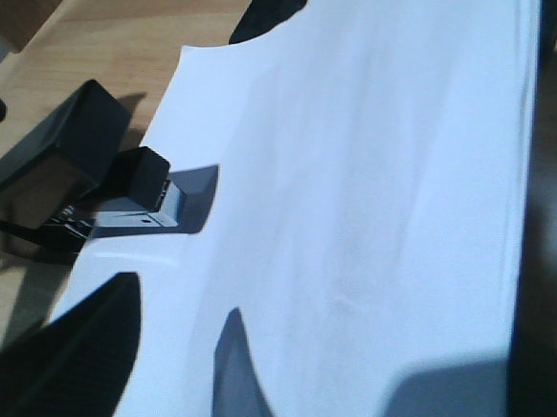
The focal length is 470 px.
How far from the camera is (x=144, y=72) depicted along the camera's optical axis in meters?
0.350

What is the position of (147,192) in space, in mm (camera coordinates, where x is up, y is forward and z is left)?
(6, 188, 52)

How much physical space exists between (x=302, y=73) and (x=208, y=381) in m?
0.138

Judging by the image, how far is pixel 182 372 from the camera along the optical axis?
18.7 centimetres

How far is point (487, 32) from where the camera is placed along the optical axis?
13.2 cm

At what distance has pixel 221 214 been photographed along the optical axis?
21.1 centimetres

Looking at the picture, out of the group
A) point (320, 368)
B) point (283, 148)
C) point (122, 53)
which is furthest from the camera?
point (122, 53)

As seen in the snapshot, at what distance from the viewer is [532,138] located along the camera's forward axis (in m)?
0.183

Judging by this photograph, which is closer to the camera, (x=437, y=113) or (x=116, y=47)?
(x=437, y=113)

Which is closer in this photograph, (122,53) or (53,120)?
(53,120)

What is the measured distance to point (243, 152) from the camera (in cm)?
22.5

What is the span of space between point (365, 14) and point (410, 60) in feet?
0.142

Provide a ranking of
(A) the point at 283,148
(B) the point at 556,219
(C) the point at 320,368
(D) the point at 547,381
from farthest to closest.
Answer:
(A) the point at 283,148
(B) the point at 556,219
(C) the point at 320,368
(D) the point at 547,381

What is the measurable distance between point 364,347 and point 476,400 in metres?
0.052

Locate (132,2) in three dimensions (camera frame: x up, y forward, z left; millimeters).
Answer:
(187, 422, 132)

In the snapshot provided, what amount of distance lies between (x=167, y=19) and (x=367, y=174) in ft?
0.959

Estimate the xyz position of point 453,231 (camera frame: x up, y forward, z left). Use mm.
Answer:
(-6, 123, -45)

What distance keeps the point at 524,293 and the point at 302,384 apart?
0.079m

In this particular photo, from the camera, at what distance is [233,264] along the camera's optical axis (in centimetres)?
19.5

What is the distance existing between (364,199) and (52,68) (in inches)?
14.37

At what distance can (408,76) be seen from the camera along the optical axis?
0.155 metres

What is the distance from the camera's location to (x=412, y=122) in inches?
5.77

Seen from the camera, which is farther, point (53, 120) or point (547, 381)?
point (53, 120)
